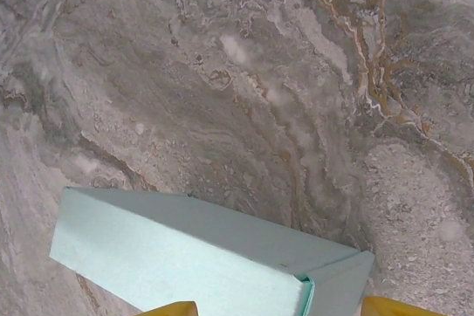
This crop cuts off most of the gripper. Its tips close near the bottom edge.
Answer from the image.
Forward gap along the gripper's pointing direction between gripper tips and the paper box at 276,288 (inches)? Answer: 1.1 in
